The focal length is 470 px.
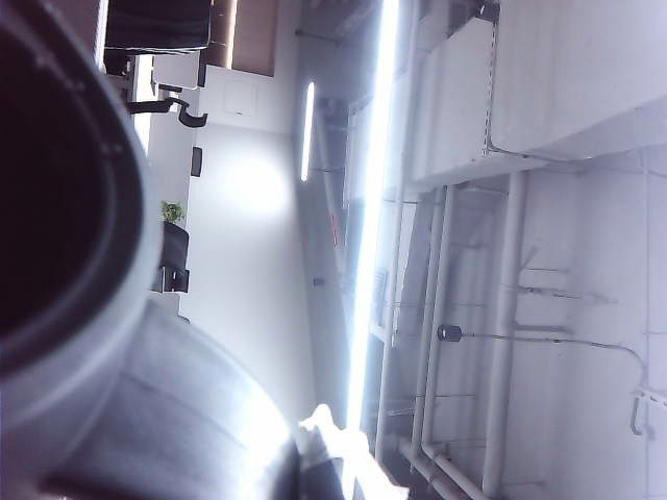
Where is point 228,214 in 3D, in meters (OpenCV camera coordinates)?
(-1.099, -0.343, 4.705)

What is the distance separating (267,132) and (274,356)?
240.3cm

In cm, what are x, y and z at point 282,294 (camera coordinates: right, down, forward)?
(-55.5, 44.9, 464.6)

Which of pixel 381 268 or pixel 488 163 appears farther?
pixel 381 268

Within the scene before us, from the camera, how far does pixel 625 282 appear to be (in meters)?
2.398

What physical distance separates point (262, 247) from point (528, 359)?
9.015ft

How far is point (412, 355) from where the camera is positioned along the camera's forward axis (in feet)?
12.040

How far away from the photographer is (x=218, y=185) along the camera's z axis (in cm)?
476.2

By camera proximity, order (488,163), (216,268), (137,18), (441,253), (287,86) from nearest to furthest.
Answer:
(137,18) → (488,163) → (441,253) → (216,268) → (287,86)

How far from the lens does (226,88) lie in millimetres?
5147

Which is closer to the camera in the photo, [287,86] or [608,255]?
[608,255]

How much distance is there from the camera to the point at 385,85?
3.583 meters

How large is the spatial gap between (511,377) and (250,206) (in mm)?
2983

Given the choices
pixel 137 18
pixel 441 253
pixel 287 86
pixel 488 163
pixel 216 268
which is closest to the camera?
pixel 137 18

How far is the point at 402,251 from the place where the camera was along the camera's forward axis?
3.678 meters

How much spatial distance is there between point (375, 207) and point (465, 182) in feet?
2.433

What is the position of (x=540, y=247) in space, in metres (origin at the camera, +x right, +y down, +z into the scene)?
(1.200, -0.007, 2.842)

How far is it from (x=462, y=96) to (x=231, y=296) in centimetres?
269.8

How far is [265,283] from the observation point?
4.608 meters

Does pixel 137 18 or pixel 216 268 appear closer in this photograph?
pixel 137 18

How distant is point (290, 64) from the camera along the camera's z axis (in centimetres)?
545.7

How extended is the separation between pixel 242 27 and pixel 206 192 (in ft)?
6.586

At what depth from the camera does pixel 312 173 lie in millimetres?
5185
